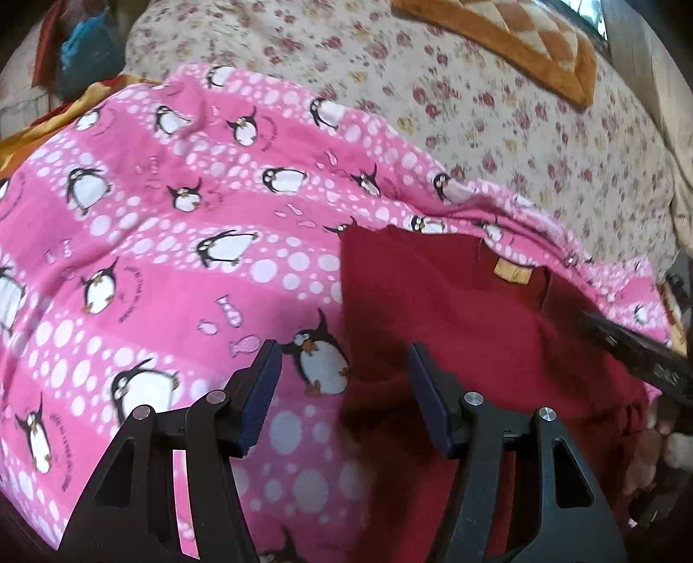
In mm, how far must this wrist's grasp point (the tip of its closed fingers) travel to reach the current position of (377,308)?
49

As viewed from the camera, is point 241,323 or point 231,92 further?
point 231,92

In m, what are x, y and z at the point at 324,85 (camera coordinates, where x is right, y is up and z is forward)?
(-0.027, 0.290, 0.313)

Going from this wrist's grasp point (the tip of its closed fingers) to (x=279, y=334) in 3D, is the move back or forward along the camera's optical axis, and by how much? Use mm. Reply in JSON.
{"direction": "forward", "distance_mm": 34}

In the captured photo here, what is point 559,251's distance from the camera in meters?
0.33

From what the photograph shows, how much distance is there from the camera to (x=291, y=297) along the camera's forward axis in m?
0.19

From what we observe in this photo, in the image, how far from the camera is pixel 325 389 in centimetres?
14.8

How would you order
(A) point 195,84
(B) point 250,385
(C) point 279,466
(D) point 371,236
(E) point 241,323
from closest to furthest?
(B) point 250,385
(C) point 279,466
(E) point 241,323
(D) point 371,236
(A) point 195,84

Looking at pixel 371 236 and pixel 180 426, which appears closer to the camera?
pixel 180 426

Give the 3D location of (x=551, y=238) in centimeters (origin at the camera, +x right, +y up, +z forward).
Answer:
(32.2, 6.9, 31.6)

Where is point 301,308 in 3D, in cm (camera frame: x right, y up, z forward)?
(-2.9, -1.7, 18.2)

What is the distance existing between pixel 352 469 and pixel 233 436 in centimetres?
8.6

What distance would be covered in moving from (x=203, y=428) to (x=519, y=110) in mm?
515

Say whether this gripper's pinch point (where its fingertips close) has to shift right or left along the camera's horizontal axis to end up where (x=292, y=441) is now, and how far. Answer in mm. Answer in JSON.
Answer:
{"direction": "left", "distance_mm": 27}

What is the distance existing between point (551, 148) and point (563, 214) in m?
0.12

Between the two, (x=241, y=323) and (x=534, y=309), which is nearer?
(x=241, y=323)

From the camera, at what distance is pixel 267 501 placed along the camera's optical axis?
0.320 feet

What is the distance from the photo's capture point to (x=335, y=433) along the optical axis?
13.0 cm

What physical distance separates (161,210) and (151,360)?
174 mm

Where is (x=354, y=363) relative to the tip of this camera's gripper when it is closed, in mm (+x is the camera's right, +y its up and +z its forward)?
(7, -13, 25)

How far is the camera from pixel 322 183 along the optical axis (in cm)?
32.0

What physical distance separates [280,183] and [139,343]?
238 mm

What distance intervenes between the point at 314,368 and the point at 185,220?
0.20m

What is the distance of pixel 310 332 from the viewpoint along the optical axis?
0.17 m

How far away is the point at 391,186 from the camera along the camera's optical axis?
0.33m

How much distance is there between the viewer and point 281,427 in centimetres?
12.6

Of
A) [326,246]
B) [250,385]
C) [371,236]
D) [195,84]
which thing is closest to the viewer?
[250,385]
